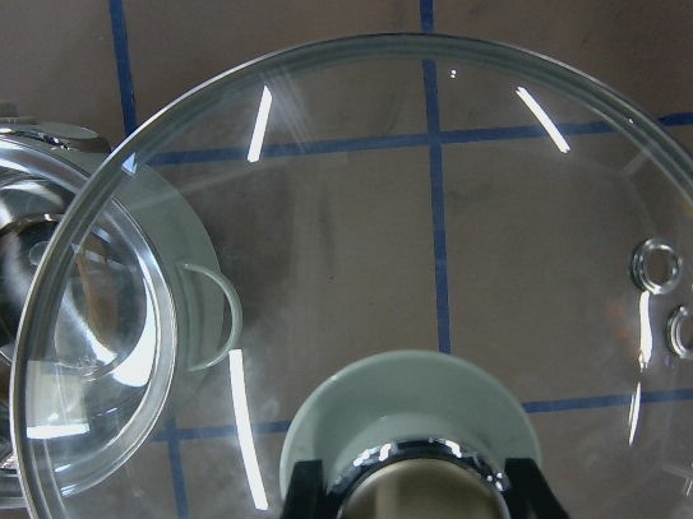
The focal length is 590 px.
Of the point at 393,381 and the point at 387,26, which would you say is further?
the point at 387,26

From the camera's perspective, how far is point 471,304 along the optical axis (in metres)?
0.498

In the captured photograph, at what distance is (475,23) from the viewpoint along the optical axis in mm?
465

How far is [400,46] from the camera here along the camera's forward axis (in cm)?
17.5

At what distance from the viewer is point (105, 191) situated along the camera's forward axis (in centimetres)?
18.4

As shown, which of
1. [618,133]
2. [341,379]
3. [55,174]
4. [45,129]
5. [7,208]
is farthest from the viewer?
[7,208]

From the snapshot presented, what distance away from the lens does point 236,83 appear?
18.0cm

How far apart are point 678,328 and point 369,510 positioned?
0.234 meters

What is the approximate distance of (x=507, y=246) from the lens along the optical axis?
1.580 ft

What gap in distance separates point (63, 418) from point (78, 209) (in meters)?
0.067

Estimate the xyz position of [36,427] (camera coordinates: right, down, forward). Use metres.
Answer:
(-0.096, 0.052, 0.186)

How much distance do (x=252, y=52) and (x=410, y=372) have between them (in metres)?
0.382

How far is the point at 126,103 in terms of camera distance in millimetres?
483

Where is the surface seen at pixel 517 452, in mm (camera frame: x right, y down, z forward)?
(45, 50, 152)

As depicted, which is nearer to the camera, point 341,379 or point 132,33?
point 341,379

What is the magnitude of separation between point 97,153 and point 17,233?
0.115 metres

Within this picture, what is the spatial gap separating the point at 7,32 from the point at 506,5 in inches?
15.48

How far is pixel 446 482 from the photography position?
13.1cm

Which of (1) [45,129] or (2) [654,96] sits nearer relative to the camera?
(1) [45,129]

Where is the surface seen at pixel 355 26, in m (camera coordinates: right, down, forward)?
(0.007, -0.184, 0.469)

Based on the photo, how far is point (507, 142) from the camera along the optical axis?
0.431 metres

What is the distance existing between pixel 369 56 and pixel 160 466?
1.321 ft

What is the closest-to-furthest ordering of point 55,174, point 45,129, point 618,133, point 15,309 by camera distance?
point 618,133
point 55,174
point 45,129
point 15,309
